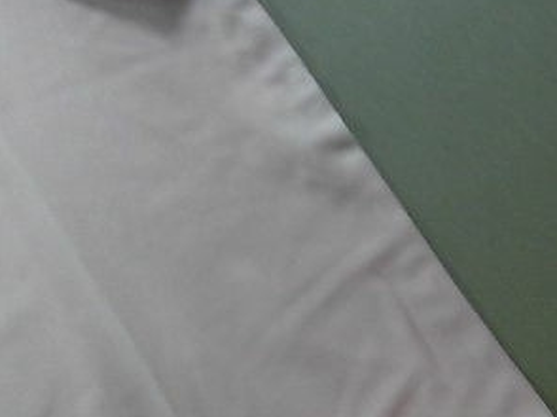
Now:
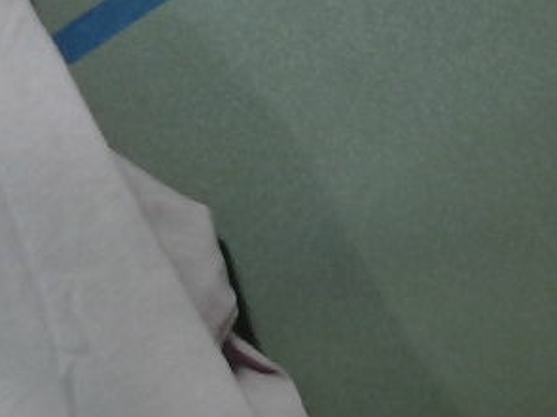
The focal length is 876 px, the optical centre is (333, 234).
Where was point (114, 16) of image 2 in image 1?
out of view
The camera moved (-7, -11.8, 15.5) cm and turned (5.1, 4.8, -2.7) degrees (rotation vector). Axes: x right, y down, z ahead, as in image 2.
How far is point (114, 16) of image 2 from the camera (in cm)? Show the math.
In image 1: out of view, so can't triangulate
Depth ≈ 22.2 cm
